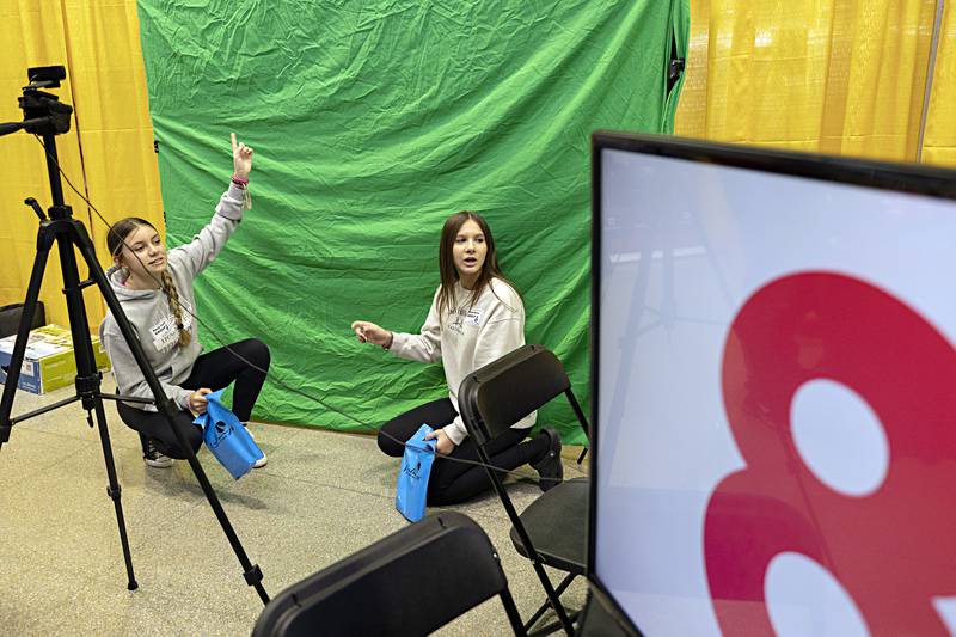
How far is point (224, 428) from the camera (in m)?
2.439
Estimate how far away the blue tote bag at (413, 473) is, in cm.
241.0
